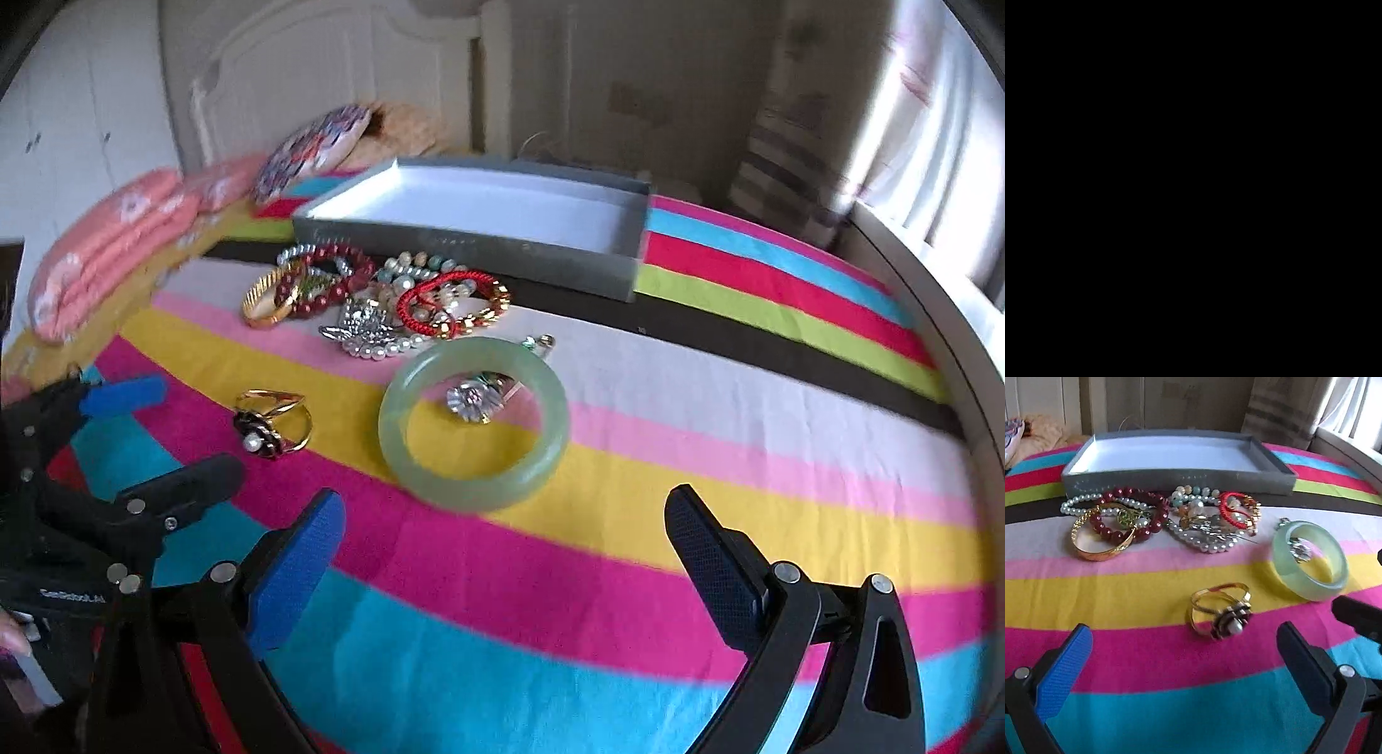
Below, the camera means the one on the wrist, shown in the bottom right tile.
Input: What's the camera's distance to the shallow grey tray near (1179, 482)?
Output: 24.4 centimeters
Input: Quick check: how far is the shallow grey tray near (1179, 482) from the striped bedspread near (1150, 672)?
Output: 20.0 centimeters
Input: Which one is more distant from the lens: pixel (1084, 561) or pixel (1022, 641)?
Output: Pixel (1084, 561)
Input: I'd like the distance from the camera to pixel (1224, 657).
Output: 13.5 centimeters
